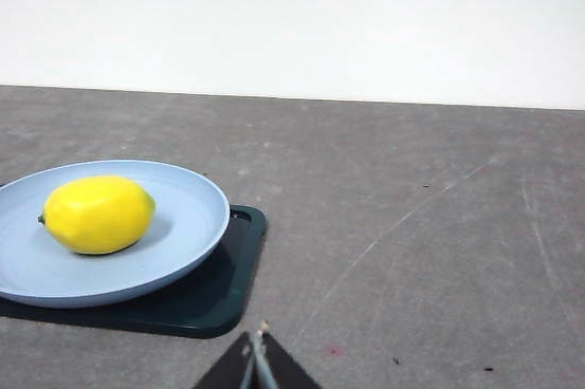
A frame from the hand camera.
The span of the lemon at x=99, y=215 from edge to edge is 8 centimeters.
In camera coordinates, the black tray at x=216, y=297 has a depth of 32 centimeters.
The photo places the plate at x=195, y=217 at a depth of 39 centimeters.
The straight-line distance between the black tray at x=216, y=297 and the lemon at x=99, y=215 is 10 centimeters.
